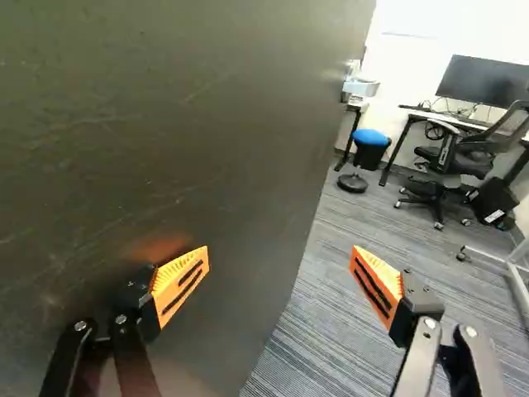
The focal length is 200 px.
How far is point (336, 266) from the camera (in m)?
1.27
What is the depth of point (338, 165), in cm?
254.5
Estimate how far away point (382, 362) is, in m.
0.86
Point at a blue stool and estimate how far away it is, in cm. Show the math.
Location: (372, 142)
Edge pixels: (344, 188), (375, 130)
Apparent size = √((375 − 344)² + (188 − 130)²) = 66 px
Physical size ≈ 60.4 cm
Distance = focal length × physical size / apparent size = 200 × 60.4 / 66 = 183.0 cm
